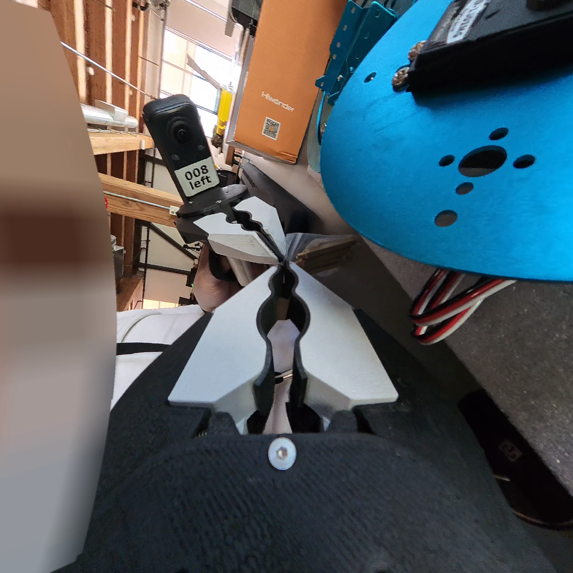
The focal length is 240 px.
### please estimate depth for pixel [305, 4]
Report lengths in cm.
25.2 cm.

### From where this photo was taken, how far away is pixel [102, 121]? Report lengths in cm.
412.2 cm.

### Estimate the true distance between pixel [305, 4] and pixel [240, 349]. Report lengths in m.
0.361 m.

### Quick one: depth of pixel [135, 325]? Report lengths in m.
0.286 m.

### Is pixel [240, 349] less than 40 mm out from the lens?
No.

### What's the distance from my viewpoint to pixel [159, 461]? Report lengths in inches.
1.9 in.

